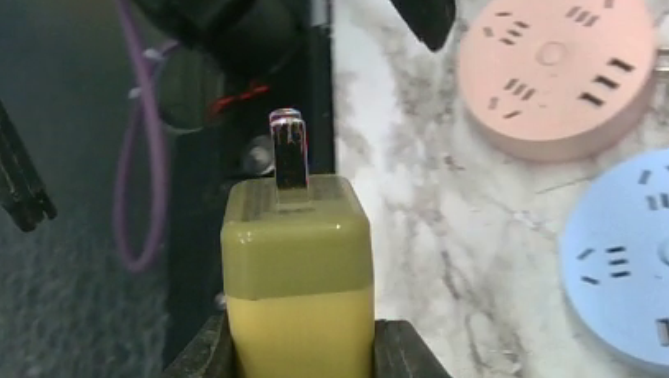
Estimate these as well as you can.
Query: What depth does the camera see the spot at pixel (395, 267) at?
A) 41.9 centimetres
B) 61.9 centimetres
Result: A)
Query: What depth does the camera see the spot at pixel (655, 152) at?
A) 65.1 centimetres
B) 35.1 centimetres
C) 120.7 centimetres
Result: B)
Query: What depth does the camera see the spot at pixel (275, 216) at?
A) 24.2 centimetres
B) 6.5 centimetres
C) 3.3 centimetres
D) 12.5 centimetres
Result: D)
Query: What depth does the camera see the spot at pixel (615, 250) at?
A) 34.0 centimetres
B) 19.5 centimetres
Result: A)
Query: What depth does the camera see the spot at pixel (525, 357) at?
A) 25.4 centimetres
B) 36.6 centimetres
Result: B)
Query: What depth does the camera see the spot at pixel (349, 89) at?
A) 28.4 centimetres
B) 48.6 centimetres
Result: B)
